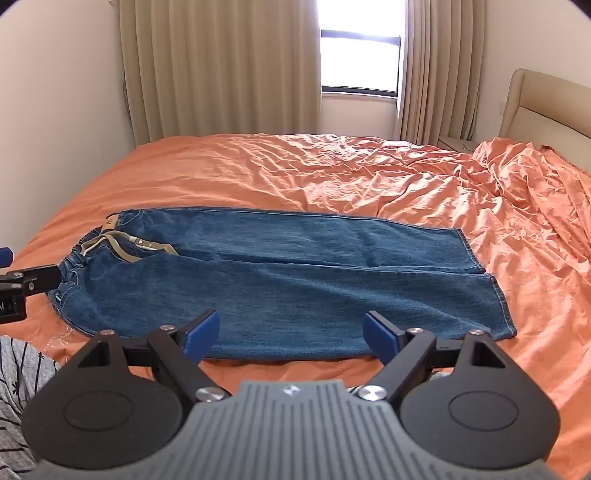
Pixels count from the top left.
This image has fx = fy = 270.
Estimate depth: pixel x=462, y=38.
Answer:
1.297 m.
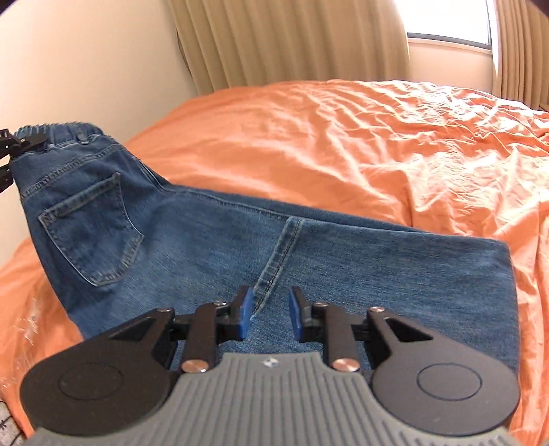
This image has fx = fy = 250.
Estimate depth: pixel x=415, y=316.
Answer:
0.183 m.
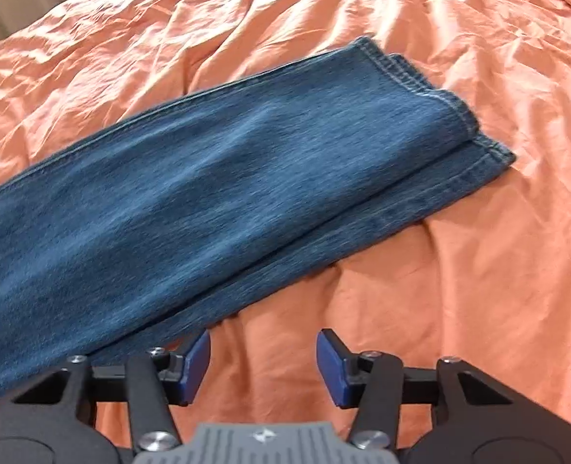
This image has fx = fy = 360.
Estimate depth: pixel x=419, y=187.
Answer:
0.244 m.
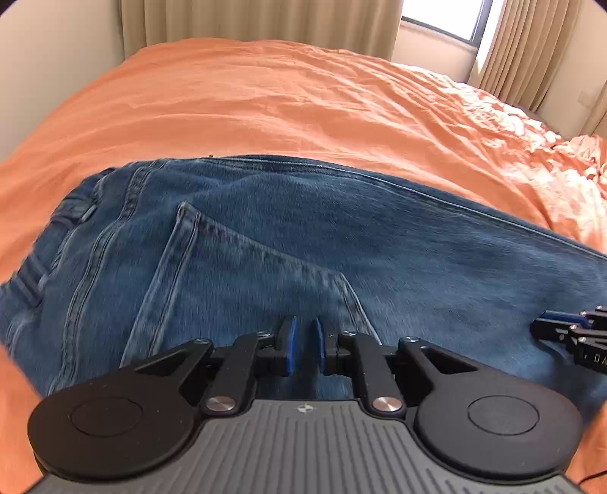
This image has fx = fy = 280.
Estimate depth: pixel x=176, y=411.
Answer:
0.054 m.
